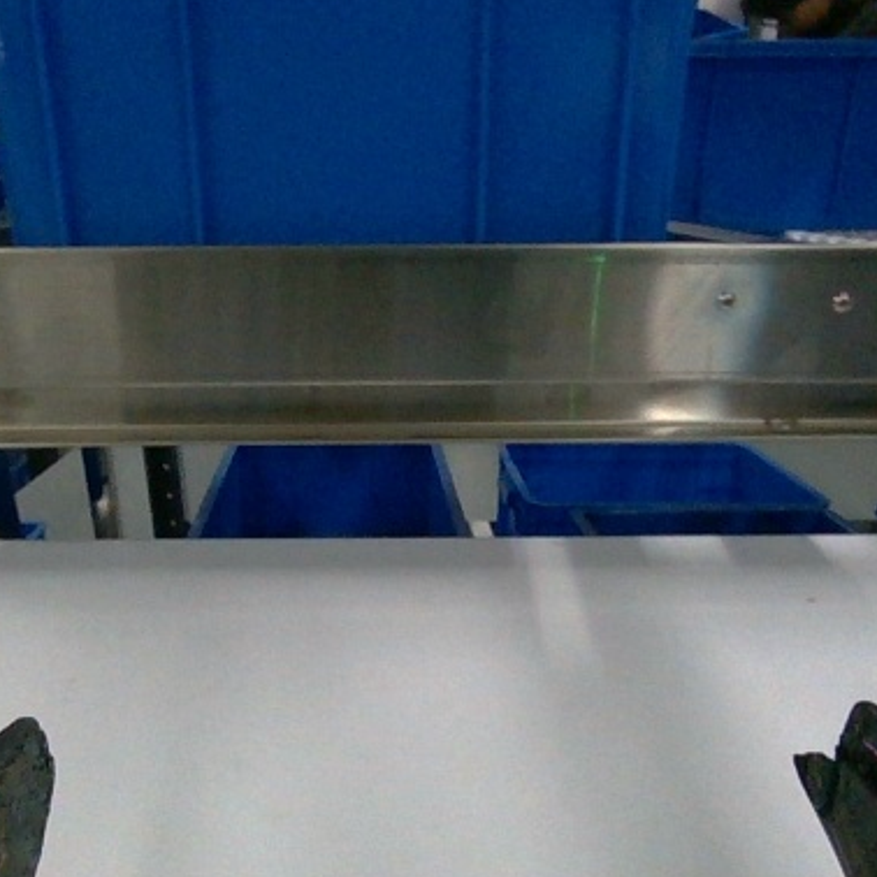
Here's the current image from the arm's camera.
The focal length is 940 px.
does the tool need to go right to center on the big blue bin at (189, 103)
no
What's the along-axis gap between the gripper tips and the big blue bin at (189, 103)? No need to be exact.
roughly 40 cm
